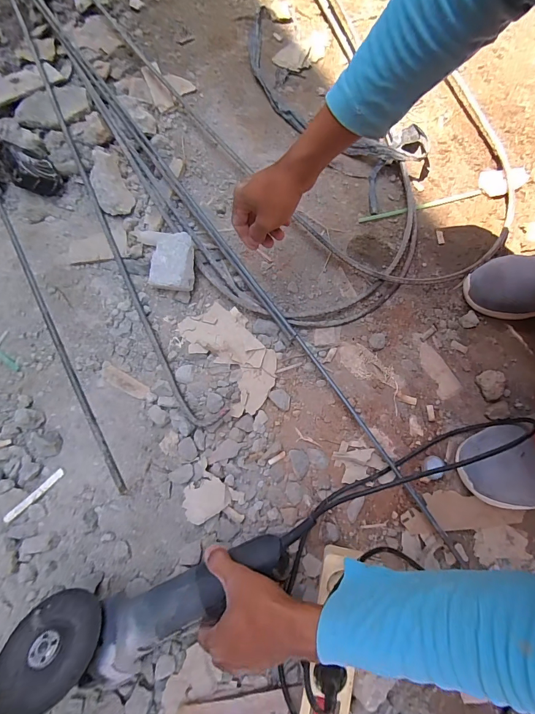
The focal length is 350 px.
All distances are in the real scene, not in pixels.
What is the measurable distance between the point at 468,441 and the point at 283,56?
0.853 metres

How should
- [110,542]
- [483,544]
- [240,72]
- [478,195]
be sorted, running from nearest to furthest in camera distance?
[483,544] < [110,542] < [478,195] < [240,72]

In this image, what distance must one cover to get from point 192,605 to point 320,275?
1.572 ft

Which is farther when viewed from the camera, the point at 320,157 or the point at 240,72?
the point at 240,72

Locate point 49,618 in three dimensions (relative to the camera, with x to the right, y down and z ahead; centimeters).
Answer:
(-22.1, 27.4, 42.8)

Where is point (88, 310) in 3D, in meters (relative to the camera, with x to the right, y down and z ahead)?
(-0.282, -0.082, 0.627)

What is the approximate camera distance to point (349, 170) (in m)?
0.622

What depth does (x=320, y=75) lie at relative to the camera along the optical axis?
0.697 meters

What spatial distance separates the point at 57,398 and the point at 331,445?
0.414 meters

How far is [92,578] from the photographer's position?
1.677 feet

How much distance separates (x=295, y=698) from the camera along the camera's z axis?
1.443ft

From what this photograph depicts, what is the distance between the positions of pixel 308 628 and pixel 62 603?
0.910 feet

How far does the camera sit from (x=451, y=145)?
615mm

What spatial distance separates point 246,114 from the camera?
0.706 metres

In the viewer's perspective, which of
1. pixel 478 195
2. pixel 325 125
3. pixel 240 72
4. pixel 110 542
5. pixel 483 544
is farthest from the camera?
pixel 240 72

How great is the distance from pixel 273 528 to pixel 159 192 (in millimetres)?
606

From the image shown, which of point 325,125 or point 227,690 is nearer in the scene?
point 325,125

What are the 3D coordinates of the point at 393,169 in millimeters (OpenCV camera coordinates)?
(244, -355, 612)

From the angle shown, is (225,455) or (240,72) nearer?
(225,455)

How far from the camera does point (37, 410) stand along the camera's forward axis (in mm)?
570

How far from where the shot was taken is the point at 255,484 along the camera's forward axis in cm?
52.4

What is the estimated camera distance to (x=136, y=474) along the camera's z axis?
543 mm

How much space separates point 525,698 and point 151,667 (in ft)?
1.351
